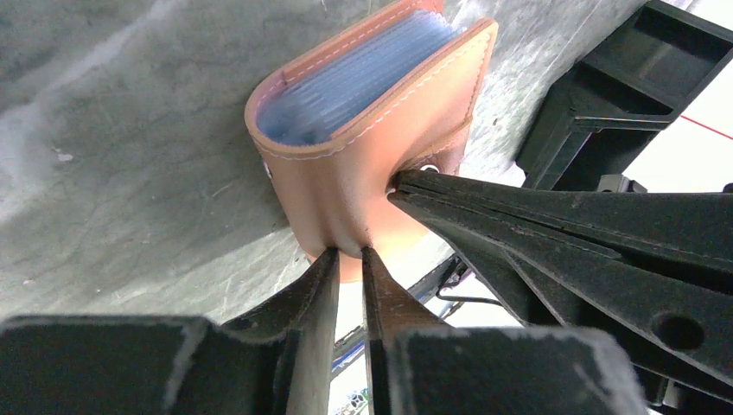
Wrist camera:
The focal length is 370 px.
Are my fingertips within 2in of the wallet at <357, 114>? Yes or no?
No
